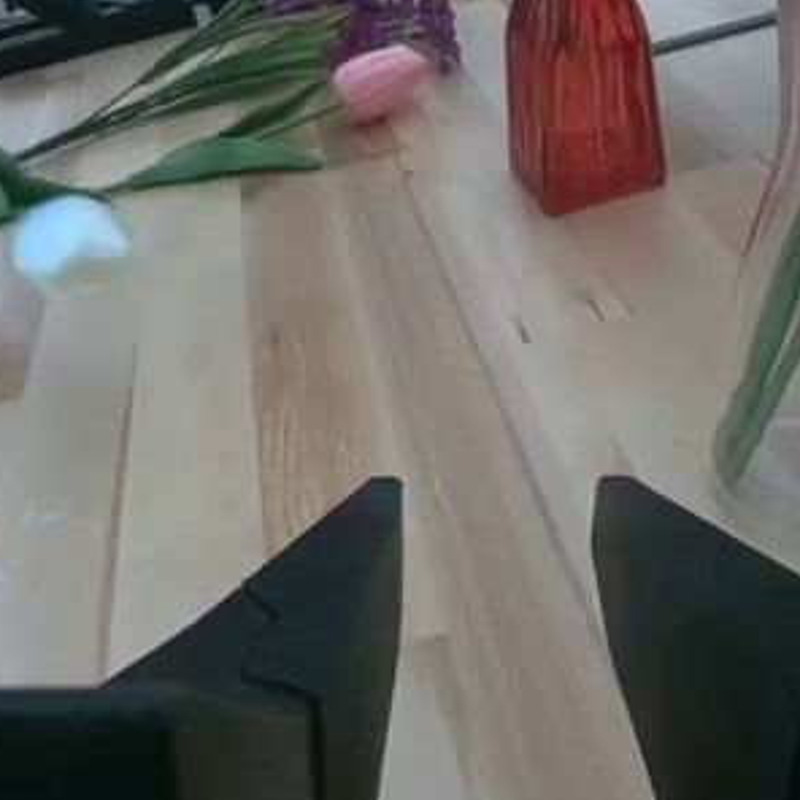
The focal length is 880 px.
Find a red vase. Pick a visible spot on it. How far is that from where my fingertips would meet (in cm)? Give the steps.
Where the fingertips would meet: pixel (500, 507), depth ≈ 10.9 cm
Red vase: pixel (590, 52), depth ≈ 32.2 cm
Ahead = object depth - fingertip depth = 32.2 - 10.9 = 21.3 cm
Right of the fingertips ≈ 5.4 cm
Down from the fingertips ≈ -13.1 cm
Total distance = sqrt(ahead^2 + right^2 + down^2) = sqrt(21.3^2 + 5.4^2 + (-13.1)^2) = 25.6 cm
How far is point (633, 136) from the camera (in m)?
0.339
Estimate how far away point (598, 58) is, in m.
0.323
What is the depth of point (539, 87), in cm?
33.4
